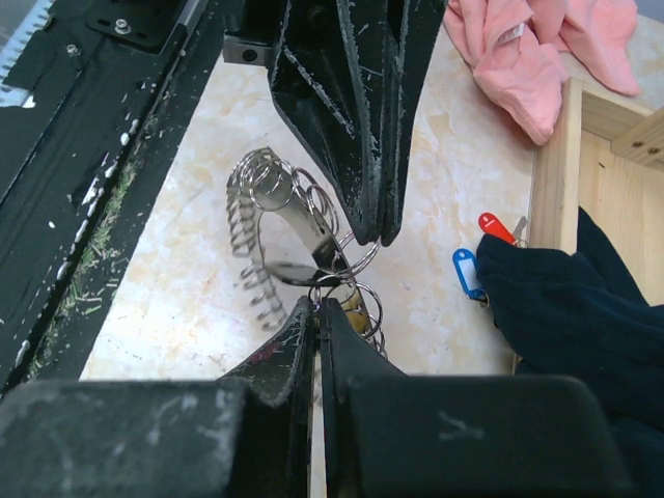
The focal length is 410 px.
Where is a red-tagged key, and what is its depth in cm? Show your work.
Position in the image: (490, 223)
Opposite edges: (480, 219), (513, 235)
Size in the image = sqrt((513 - 480)^2 + (235 - 219)^2) = 37 px
Real size ≈ 3.7 cm
Distance from the camera = focal length * real size / size in the image = 410 * 3.7 / 37 = 41.0 cm
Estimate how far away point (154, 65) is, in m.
0.387
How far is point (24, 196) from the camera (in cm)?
31.8
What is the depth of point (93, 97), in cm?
36.1
